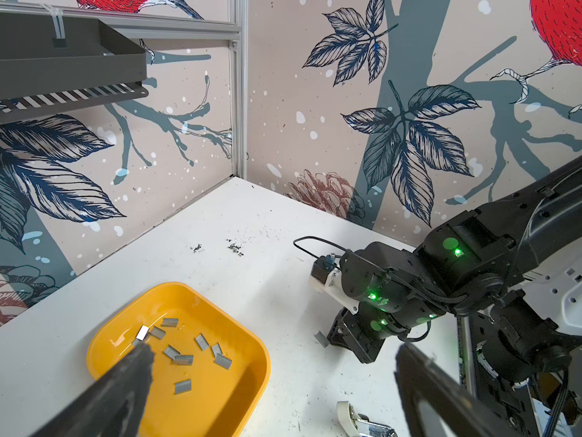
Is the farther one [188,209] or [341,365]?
[188,209]

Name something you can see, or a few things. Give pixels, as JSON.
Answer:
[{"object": "yellow tray", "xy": [263, 342]}]

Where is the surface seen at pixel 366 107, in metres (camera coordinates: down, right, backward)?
(-0.258, 0.185, -0.621)

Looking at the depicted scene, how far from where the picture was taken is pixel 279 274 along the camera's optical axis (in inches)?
21.99

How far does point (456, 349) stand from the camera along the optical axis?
0.483 metres

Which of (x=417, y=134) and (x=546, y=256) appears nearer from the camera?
(x=546, y=256)

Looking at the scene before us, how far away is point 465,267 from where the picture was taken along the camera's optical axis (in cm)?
27.7

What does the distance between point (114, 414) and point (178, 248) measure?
55.1cm

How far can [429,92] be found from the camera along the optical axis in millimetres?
554

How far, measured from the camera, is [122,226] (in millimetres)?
573

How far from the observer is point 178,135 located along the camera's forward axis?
638 mm

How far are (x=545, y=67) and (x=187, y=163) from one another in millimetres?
798

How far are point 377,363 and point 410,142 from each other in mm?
468

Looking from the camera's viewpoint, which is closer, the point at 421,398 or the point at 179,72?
the point at 421,398

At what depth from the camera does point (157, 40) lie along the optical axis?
507 mm

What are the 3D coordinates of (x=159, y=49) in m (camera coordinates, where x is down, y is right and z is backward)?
(-0.351, -0.294, -0.518)

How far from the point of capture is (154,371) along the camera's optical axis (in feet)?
1.216

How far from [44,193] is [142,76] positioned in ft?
0.917
